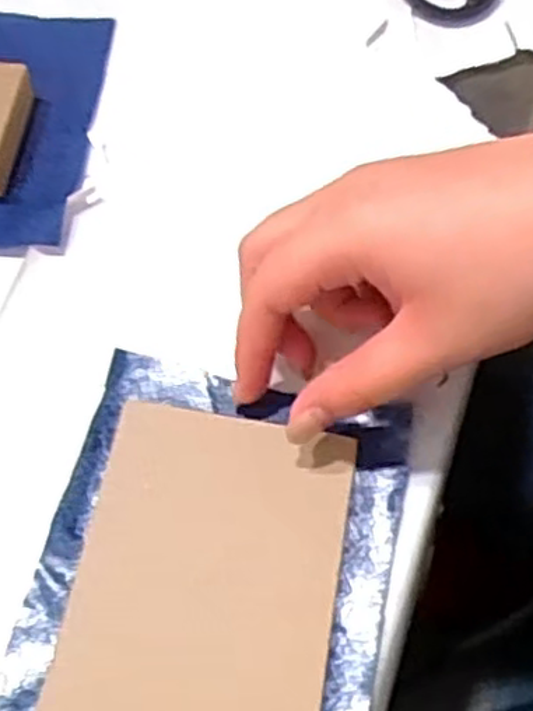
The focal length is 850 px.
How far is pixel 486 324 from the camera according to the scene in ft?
0.944

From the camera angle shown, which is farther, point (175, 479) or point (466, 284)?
point (175, 479)

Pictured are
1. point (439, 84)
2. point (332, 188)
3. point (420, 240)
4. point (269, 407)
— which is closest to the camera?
point (420, 240)

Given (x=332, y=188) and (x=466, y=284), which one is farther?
(x=332, y=188)

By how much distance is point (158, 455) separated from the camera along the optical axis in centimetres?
33.0

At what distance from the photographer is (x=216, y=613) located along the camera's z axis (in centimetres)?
30.3

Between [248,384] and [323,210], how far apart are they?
0.242ft

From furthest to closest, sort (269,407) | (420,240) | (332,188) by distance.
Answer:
(269,407) → (332,188) → (420,240)

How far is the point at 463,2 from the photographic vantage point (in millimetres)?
464

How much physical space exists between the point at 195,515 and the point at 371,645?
0.079 meters

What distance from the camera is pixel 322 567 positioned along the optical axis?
313 millimetres

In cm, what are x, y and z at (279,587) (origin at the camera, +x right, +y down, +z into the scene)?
(0.4, 8.4, 30.8)

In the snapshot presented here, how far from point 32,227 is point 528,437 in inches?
11.03

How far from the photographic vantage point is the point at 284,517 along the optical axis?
32.1 cm

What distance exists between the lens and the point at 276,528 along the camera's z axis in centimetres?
31.8

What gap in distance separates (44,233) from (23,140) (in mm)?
61

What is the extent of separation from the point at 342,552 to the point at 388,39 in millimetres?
279

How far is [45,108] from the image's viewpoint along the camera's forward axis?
424 mm

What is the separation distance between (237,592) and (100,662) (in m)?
0.054

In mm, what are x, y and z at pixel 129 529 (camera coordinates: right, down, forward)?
(-51, 65, 315)

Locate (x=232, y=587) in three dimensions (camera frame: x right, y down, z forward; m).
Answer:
(-0.012, 0.084, 0.307)

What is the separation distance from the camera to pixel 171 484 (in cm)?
32.5

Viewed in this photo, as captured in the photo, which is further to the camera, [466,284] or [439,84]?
[439,84]
